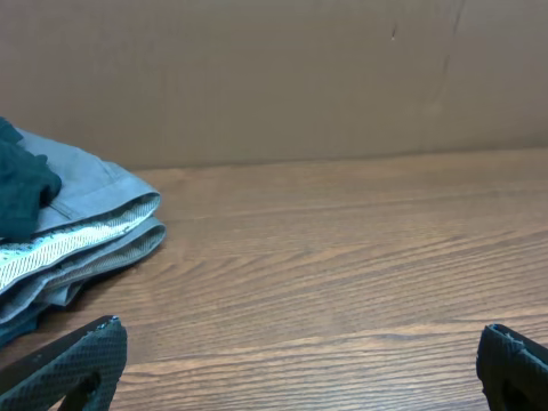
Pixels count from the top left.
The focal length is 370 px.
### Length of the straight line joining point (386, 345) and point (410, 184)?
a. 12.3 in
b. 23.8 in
a

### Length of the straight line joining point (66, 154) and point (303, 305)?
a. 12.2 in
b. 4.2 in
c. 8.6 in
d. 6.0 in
a

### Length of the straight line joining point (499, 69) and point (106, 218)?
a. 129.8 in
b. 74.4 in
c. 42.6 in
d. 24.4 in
d

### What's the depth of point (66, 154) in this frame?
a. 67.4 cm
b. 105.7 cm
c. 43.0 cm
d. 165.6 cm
c

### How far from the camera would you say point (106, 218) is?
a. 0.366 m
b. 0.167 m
a

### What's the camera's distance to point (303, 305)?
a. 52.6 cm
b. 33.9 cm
b

